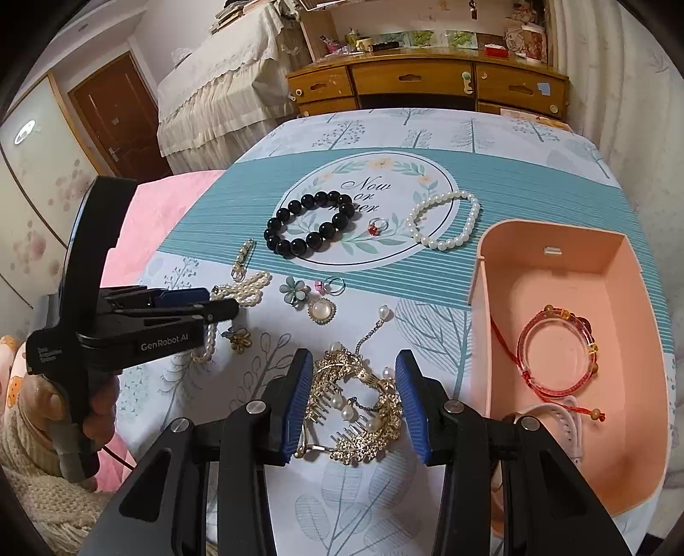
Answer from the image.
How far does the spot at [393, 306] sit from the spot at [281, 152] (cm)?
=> 37.7 cm
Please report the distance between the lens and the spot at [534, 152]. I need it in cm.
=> 26.2 cm
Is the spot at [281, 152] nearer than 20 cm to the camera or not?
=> no
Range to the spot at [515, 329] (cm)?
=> 15.0 cm
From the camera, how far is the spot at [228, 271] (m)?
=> 0.255 m
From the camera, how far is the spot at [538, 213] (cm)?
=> 20.3 cm
